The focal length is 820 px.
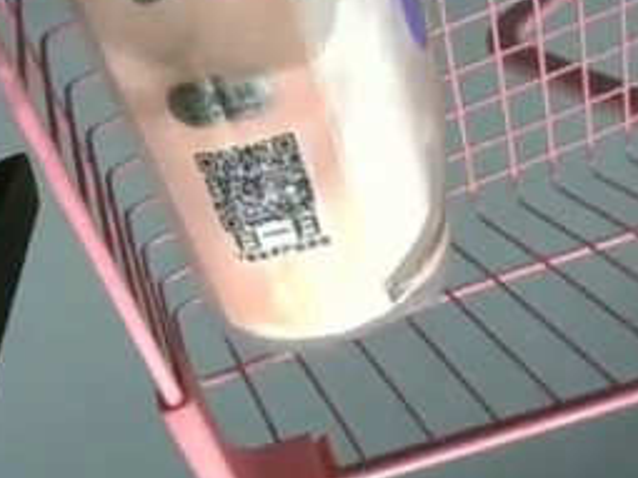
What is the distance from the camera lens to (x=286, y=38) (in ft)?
0.618

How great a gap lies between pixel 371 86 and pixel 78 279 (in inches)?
37.10

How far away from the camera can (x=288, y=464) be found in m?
0.338

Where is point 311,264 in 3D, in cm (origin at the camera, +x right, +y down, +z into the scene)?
(-0.3, 0.7, 22.7)

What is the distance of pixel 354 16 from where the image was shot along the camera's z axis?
0.644 feet

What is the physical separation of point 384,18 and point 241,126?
0.045 meters

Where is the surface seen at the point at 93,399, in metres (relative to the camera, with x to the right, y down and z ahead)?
(-0.340, 0.240, 1.229)

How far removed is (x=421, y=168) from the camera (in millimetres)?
233

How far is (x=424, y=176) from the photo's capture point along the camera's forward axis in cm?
23.5

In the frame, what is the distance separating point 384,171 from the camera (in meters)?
0.222

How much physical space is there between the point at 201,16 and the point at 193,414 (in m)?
0.151

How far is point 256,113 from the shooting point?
19.8cm

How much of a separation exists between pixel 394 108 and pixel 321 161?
25 millimetres

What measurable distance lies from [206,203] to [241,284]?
2.8cm

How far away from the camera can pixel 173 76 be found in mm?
193

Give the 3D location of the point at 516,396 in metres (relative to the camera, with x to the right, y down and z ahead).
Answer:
(0.340, 0.274, 1.465)

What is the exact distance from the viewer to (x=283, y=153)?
0.675 ft
